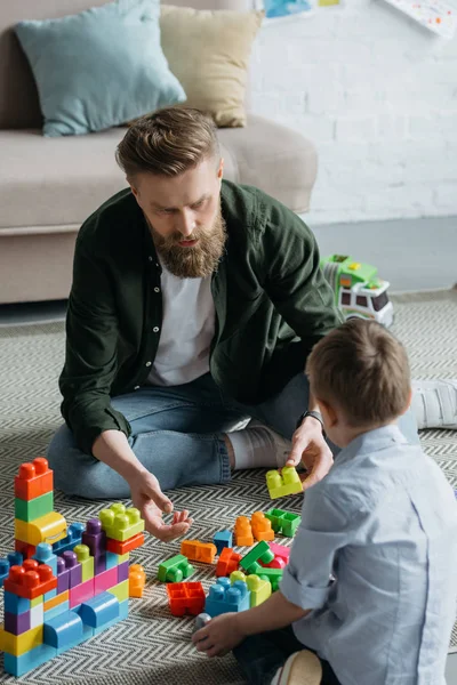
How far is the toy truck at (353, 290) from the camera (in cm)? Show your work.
Edge pixels: (322, 260), (391, 324)
Real span ≈ 25.1 cm
Apparent span = √((391 - 322)² + (324 - 260)²) = 94 px
Focal length ≈ 1010 px
Depth = focal length × real span / apparent span = 1010 × 25.1 / 94 = 269.7 cm
